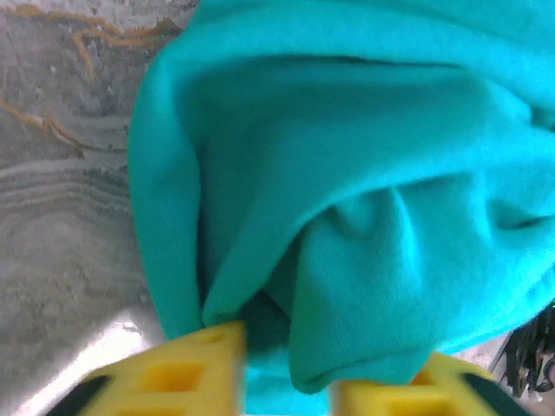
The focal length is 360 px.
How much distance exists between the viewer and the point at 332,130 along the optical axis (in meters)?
0.080

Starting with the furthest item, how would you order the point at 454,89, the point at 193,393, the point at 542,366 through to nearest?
the point at 542,366, the point at 454,89, the point at 193,393

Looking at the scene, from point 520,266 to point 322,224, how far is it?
0.130 ft

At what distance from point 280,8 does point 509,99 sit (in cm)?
5.8

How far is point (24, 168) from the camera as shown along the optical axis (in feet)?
0.278

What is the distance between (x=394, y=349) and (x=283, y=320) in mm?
32

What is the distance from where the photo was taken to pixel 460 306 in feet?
0.211

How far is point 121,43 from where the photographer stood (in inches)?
3.79

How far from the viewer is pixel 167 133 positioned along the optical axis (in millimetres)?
92

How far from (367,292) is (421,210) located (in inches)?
0.81

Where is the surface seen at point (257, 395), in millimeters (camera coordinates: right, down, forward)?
(-6, 58, 111)

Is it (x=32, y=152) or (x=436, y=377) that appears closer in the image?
(x=436, y=377)

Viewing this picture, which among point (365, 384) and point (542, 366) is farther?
point (542, 366)

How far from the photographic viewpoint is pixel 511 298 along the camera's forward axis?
68mm

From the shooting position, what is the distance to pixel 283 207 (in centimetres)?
7.6

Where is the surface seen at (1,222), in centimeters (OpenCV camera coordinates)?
(-6.5, 0.3, 8.3)

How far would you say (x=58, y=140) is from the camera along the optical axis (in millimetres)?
89

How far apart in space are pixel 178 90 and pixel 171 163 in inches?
0.74

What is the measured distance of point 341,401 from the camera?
0.216 feet

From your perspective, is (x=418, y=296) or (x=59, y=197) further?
(x=59, y=197)

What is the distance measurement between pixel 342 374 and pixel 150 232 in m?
0.060

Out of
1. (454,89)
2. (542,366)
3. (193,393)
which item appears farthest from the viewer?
(542,366)

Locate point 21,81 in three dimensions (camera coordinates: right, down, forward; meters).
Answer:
(-0.060, -0.030, 0.083)
